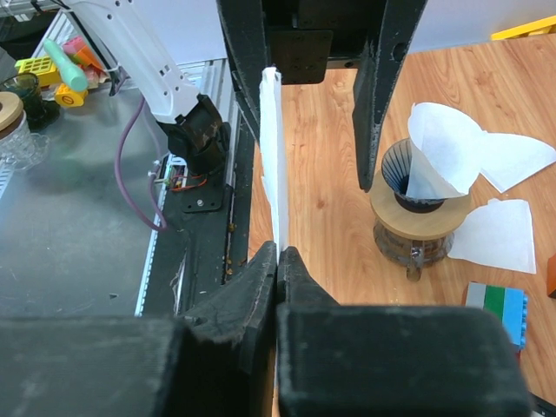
1. From the camera, how far is the spot at (113, 109)?
a. 45.3 cm
b. 24.8 cm
c. 82.8 cm
c
2. From the camera, how far is the spot at (413, 217)?
a. 61.1 cm
b. 85.9 cm
c. 30.8 cm
d. 43.4 cm
d
3. From the camera, how far is the spot at (413, 100)?
a. 126.8 cm
b. 67.8 cm
b
4. From the camera, how far is the spot at (25, 192)?
a. 74.0 cm
b. 40.7 cm
a
5. From the camera, how far is the spot at (63, 91)?
a. 40.8 cm
b. 10.0 cm
c. 82.5 cm
d. 20.2 cm
c
6. From the camera, how far is the spot at (139, 290)?
a. 38.8 cm
b. 17.6 cm
c. 57.5 cm
d. 26.1 cm
c
7. From the camera, how far is the spot at (245, 48)?
a. 17.4 cm
b. 1.9 cm
c. 4.0 cm
d. 8.4 cm
a
8. Judging from the image, how far is the spot at (113, 109) from the spot at (139, 290)?
a. 45.0 cm
b. 22.3 cm
c. 183.1 cm
d. 90.7 cm
a
